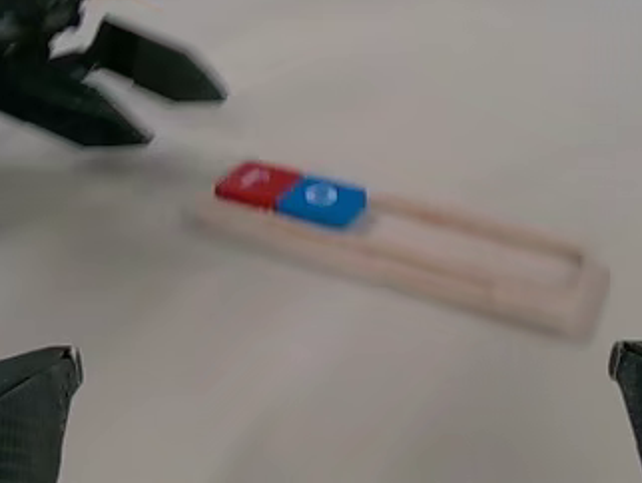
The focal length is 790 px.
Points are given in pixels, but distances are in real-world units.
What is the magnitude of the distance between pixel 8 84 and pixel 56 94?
22mm

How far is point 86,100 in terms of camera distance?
1.161ft

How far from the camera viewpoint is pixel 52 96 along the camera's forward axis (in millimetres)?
353

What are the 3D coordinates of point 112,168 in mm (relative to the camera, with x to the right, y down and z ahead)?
(-104, -36, 397)

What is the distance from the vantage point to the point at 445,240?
336mm

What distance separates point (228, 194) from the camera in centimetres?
35.5

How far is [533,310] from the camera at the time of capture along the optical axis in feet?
0.96

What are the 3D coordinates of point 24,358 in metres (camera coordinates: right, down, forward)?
(-0.037, 0.014, 0.096)

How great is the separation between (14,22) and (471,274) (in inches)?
8.93

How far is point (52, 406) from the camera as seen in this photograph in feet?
0.30

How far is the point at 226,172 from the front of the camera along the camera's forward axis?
0.39 m

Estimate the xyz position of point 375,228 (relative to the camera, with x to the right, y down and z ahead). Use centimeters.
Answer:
(2.4, -0.5, 34.2)

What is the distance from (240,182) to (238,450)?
15.8cm

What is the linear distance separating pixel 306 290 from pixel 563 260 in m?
0.11

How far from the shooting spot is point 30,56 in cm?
36.1

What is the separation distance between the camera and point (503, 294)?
11.81 inches
